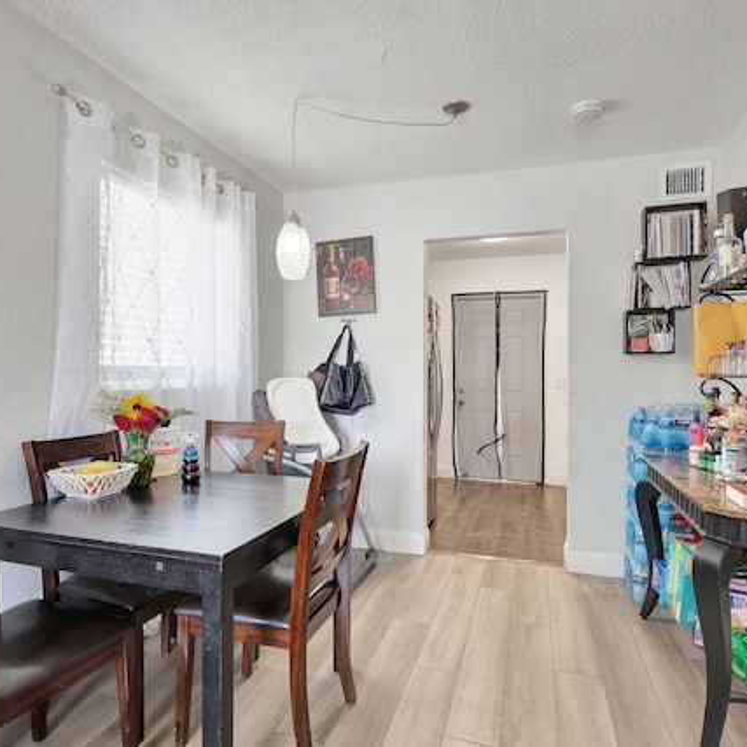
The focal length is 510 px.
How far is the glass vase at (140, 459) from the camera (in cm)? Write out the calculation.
Opposite edges: (136, 431), (143, 487)
Actual size ≈ 21.5 cm
Size in the image = √((143 - 136)² + (487 - 431)²) = 56 px
Distance from the camera = focal length × actual size / size in the image = 510 × 21.5 / 56 = 195.8 cm
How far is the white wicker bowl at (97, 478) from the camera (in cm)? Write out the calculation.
Opposite edges: (47, 477), (138, 470)
Actual size ≈ 30.7 cm
Size in the image = √((138 - 47)² + (477 - 470)²) = 91 px
Distance from the camera = focal length × actual size / size in the image = 510 × 30.7 / 91 = 172.1 cm
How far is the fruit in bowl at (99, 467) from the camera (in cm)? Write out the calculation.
Opposite edges: (75, 471), (118, 464)
Actual size ≈ 15.0 cm
Size in the image = √((118 - 75)² + (471 - 464)²) = 44 px
Distance from the camera = focal length × actual size / size in the image = 510 × 15.0 / 44 = 173.9 cm
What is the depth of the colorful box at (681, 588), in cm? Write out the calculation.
Opposite edges: (680, 536), (682, 626)
Actual size ≈ 36.8 cm
Size in the image = √((682 - 680)² + (626 - 536)²) = 90 px
Distance from the camera = focal length × actual size / size in the image = 510 × 36.8 / 90 = 208.5 cm
